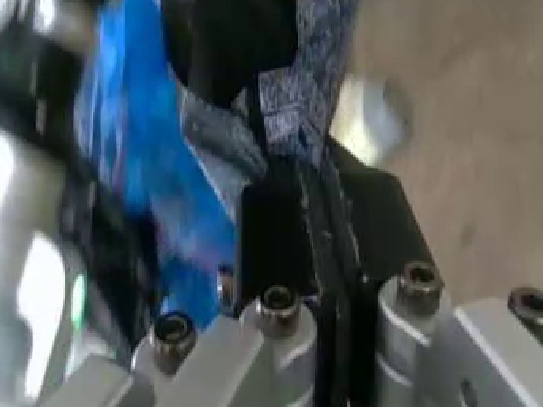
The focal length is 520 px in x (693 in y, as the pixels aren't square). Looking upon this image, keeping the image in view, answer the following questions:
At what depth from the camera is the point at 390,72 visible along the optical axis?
712 mm

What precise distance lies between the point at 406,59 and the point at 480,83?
11.7cm

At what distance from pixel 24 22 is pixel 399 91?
54.3 cm

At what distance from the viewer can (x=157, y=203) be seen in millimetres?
725

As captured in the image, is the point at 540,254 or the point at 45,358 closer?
the point at 45,358

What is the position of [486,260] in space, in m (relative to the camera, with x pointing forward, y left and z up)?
(0.568, -0.229, -0.045)

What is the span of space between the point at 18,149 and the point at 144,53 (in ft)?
1.468

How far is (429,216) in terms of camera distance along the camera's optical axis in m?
0.632

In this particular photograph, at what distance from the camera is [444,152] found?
2.062 feet

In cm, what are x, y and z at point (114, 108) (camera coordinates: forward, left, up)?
(66.9, 21.0, 9.5)

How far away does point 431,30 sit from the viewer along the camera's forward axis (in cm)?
67.0

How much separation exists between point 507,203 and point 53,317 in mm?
475

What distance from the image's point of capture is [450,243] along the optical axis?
0.604 metres

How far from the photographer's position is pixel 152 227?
28.82 inches

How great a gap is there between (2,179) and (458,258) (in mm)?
493

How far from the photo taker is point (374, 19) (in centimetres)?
74.9

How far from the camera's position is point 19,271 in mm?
243

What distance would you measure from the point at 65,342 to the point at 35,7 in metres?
0.122

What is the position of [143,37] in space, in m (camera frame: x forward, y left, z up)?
(0.657, 0.170, 0.163)
